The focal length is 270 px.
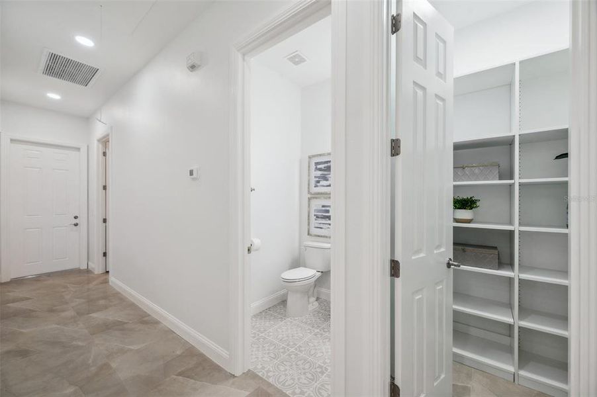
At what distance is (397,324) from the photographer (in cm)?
123

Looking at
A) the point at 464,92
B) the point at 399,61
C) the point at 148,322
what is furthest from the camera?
the point at 148,322

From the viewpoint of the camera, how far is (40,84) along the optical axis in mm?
3453

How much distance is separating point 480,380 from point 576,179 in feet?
5.62

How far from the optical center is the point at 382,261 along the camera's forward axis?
3.88 feet

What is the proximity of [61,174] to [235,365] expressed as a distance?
4.80 meters

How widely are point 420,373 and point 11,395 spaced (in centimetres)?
249

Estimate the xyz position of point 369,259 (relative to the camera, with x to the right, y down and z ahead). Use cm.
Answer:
(32, 27, 120)

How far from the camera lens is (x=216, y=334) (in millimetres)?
2062

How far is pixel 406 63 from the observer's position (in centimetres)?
124

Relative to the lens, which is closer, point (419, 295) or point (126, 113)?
point (419, 295)

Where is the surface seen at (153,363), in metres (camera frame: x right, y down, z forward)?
(-1.10, 1.25, 2.03)

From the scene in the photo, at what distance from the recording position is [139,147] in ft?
10.1

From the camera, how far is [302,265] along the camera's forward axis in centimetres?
349

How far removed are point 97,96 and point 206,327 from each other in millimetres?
3671

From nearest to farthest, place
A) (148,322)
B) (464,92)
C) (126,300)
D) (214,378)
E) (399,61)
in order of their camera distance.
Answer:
(399,61) → (214,378) → (464,92) → (148,322) → (126,300)

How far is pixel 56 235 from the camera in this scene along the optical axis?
14.9ft

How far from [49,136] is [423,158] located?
5.73 meters

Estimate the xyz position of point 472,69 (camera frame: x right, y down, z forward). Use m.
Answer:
(1.41, -1.05, 2.17)

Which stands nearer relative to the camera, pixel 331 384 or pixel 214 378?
pixel 331 384

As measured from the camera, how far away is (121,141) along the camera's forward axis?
3.49 metres

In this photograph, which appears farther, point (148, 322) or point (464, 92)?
point (148, 322)

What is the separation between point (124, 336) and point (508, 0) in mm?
4164
